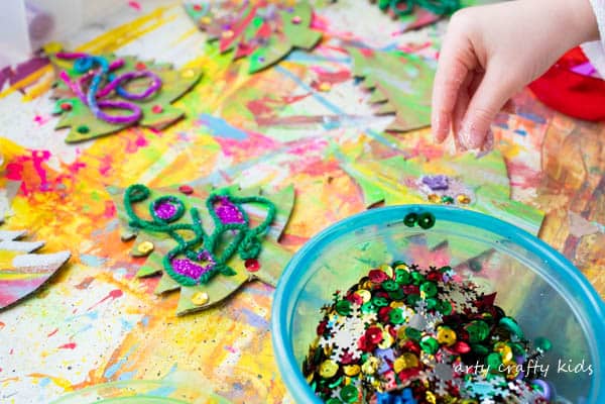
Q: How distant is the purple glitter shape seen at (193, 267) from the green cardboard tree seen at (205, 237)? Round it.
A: 2 centimeters
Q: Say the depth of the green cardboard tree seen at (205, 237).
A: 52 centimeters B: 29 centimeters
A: A
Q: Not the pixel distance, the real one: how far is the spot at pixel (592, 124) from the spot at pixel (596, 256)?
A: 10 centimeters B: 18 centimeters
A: A
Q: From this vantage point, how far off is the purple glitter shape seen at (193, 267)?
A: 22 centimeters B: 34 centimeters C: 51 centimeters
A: C
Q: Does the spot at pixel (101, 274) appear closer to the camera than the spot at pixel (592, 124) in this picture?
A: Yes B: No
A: A
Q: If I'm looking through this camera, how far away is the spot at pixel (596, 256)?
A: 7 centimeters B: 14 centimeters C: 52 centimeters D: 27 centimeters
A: C
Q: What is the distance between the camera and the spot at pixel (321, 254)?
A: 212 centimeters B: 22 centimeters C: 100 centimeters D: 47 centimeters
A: D
